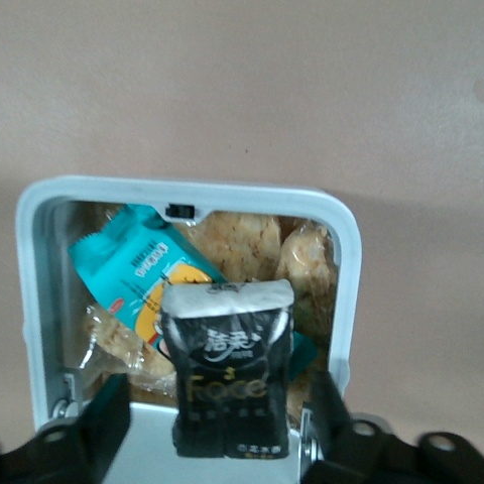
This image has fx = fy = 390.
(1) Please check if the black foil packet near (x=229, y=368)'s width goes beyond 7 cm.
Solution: no
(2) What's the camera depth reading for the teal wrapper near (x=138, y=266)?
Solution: ~17.4 cm
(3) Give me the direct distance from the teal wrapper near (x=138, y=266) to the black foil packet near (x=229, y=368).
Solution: ~6.1 cm
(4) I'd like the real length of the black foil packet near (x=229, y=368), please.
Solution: ~7.3 cm
